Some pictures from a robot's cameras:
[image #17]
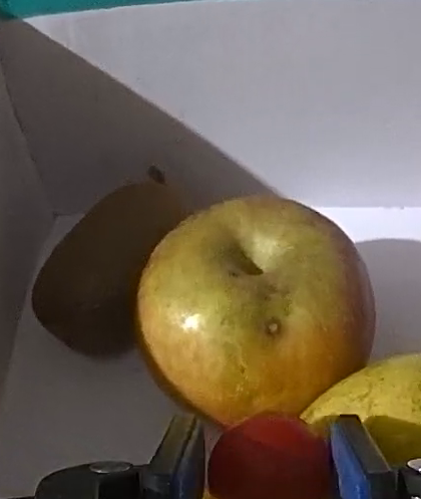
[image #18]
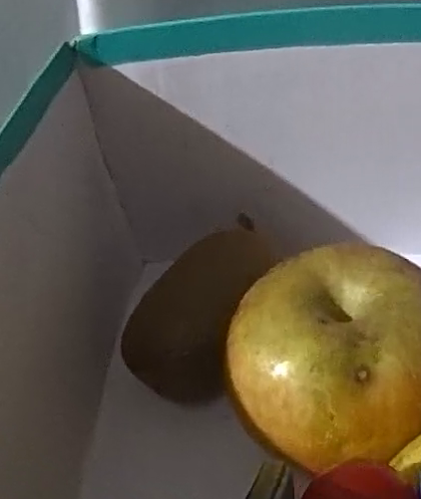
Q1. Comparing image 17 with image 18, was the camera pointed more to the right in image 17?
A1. yes

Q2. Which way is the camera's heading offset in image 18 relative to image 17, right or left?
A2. left

